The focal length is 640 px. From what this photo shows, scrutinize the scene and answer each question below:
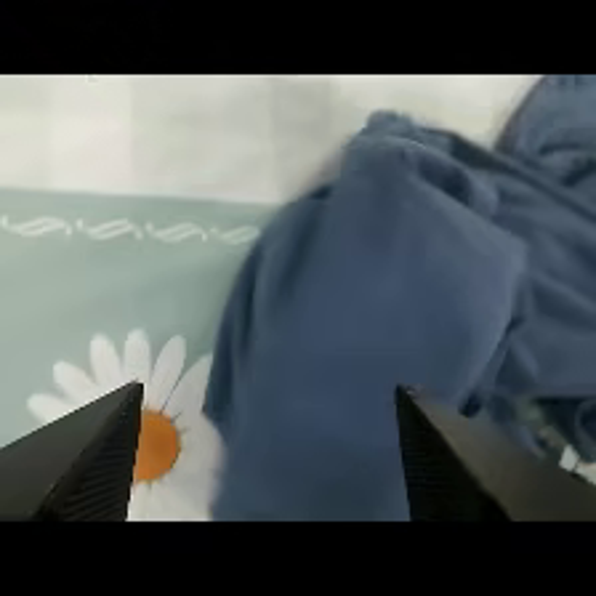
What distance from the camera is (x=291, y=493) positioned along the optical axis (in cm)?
32.2

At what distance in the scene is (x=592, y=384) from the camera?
399 mm

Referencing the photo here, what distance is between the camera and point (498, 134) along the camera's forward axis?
0.42 m

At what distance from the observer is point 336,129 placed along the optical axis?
37.8 centimetres

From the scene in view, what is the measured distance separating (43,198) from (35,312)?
5.7 centimetres

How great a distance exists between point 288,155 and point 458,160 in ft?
0.38

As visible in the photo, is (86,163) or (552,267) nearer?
(86,163)

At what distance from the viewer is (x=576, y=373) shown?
1.312 feet

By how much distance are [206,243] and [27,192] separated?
0.09 m

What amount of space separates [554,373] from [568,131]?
0.17 meters

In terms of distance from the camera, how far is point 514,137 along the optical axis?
0.42m

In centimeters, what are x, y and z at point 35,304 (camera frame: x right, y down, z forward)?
(-11.8, -0.2, 31.1)

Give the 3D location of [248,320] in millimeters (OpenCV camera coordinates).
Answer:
(-16, 7, 344)

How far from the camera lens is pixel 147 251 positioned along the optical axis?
0.33 meters

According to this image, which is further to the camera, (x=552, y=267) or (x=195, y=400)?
(x=552, y=267)

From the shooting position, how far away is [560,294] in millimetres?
407

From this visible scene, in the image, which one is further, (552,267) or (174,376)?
(552,267)

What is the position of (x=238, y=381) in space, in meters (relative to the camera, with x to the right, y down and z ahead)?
(-0.021, 0.039, 0.337)

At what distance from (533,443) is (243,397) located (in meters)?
0.20

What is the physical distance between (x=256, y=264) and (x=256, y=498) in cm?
12.4

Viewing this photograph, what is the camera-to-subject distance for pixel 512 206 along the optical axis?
0.41 meters
